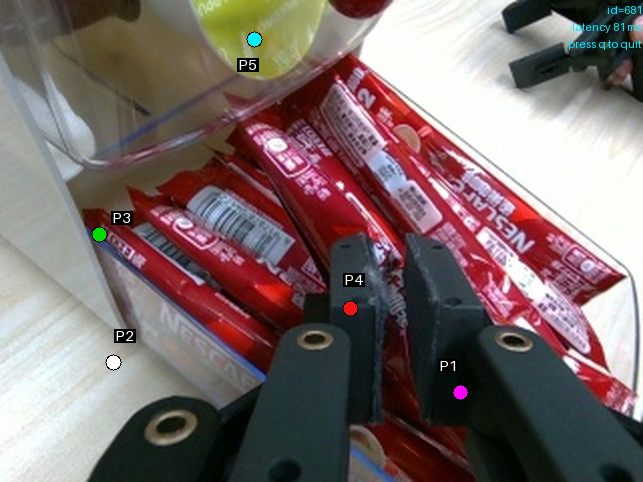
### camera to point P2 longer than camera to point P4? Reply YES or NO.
YES

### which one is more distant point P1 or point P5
I'd go with point P5.

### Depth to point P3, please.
12.8 centimeters, roughly.

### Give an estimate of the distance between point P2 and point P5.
The distance is about 13.3 centimeters.

